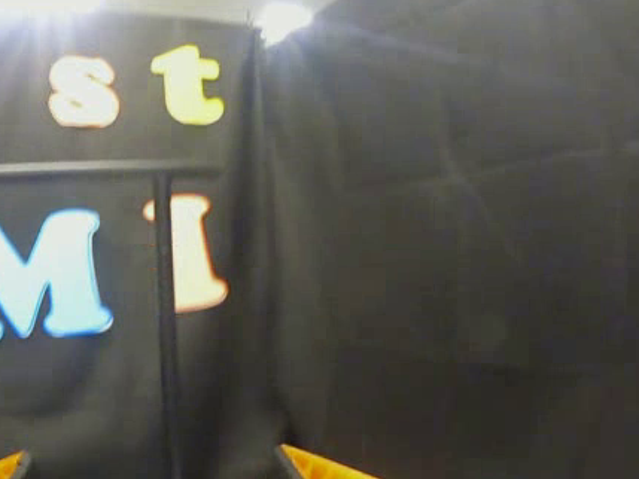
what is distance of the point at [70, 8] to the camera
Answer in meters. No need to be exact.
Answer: 1.06
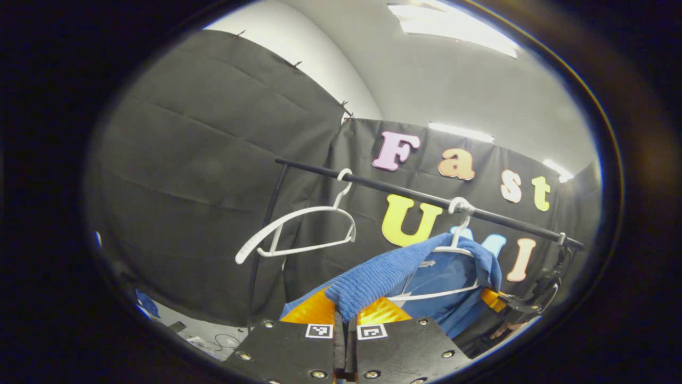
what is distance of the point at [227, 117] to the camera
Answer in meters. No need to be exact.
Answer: 0.64
